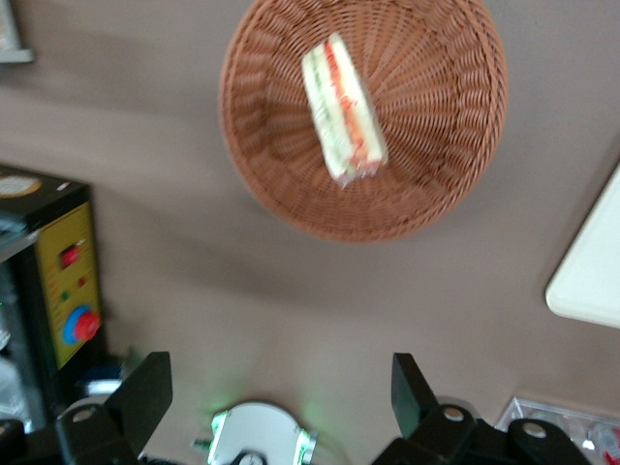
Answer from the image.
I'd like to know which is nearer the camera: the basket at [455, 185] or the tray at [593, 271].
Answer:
The basket
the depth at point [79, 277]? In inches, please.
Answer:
Approximately 21.2 inches
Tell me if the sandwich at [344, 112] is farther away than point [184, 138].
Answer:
Nope
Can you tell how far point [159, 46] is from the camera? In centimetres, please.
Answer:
Approximately 43.2 centimetres
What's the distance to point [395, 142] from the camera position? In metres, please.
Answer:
Approximately 0.436 metres
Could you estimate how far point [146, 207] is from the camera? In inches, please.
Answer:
Approximately 20.9 inches
